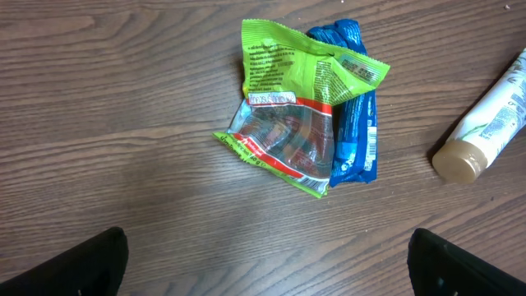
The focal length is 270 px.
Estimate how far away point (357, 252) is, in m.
0.313
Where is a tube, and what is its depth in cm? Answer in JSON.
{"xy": [491, 123], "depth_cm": 30.9}
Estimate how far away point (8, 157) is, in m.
0.253
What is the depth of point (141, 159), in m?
0.274
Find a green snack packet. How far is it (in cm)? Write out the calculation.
Pixel: (307, 74)
Edge pixels: (255, 165), (317, 41)
Apparent span = √((317 − 255)² + (165 − 41)²) = 139 px
True span ≈ 12.8 cm
Distance = focal length × true span / apparent span = 270 × 12.8 / 139 = 24.9 cm
